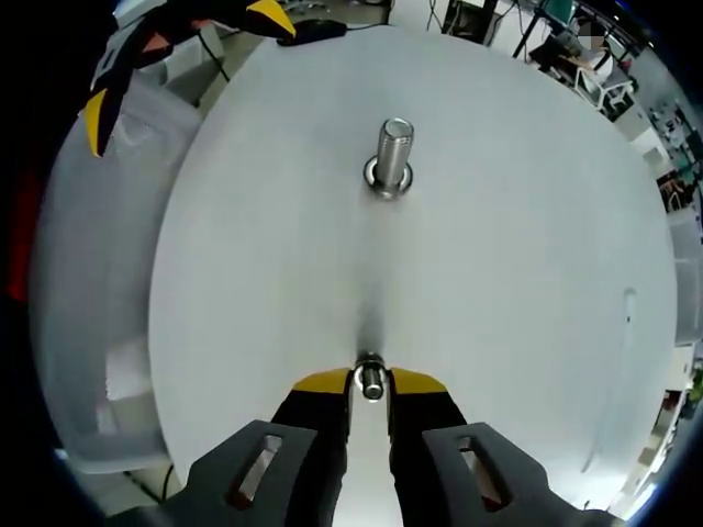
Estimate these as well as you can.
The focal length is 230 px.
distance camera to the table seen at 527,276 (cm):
16
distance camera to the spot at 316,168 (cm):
18
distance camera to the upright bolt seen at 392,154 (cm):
12
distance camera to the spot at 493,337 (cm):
15
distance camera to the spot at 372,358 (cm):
15
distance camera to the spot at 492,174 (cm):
18
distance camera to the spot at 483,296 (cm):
16
